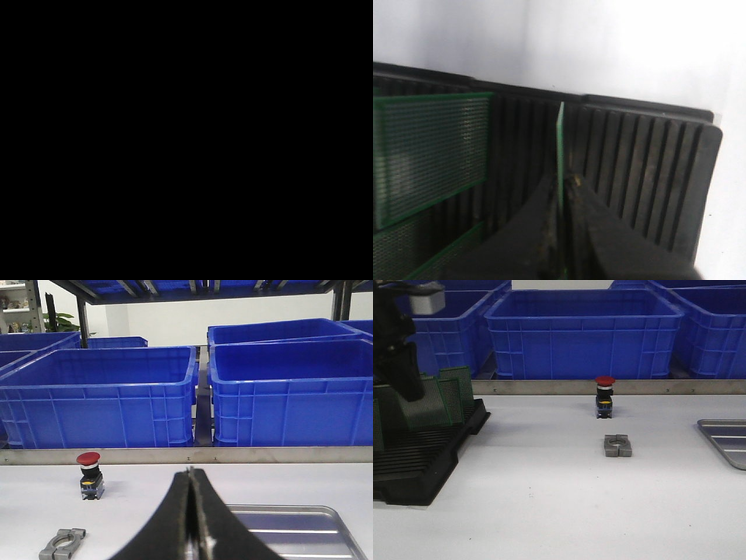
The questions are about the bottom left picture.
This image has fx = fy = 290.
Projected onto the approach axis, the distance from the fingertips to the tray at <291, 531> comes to 0.22 m.
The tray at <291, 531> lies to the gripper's right.
